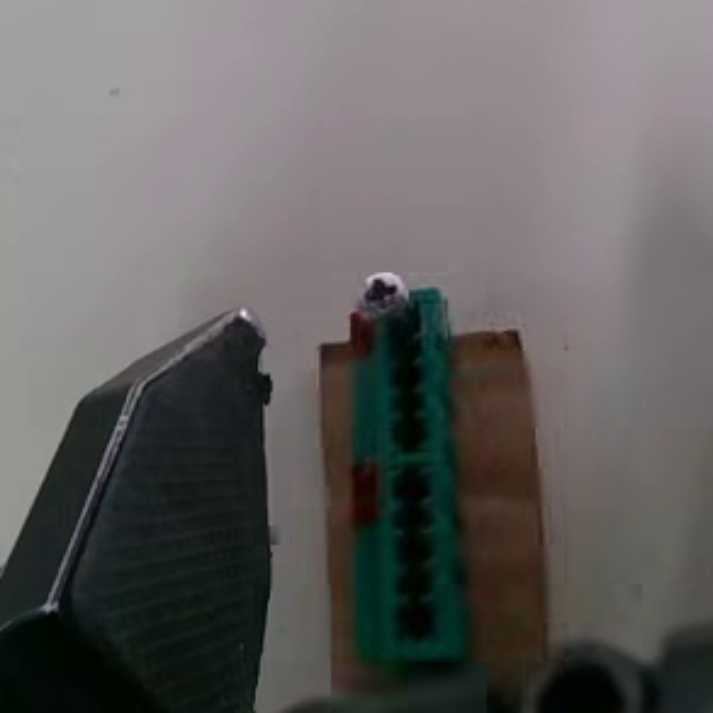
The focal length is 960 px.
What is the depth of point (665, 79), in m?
0.128
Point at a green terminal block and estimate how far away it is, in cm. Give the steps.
Pixel: (412, 609)
Opposite edges: (396, 311), (413, 663)
Size in pixels = sqrt((413 - 396)**2 + (663 - 311)**2) = 352 px
True size ~ 3.5 cm
Distance = focal length * true size / size in pixels = 960 * 3.5 / 352 = 9.5 cm
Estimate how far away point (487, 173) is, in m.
0.121
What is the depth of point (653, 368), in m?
0.110
